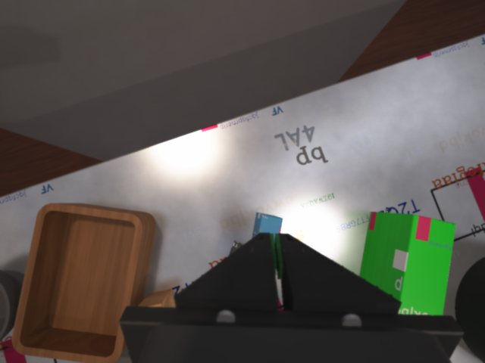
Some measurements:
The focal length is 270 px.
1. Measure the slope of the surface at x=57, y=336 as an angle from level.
roughly 90 degrees
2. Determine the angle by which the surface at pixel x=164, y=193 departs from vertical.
roughly 90 degrees
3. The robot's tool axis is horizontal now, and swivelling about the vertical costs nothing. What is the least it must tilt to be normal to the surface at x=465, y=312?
roughly 8 degrees
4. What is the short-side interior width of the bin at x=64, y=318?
roughly 3.7 inches
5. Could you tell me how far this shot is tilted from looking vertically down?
roughly 5 degrees
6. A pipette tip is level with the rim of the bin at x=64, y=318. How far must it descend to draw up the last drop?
roughly 1.6 inches
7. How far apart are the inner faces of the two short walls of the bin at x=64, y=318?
roughly 5.3 inches
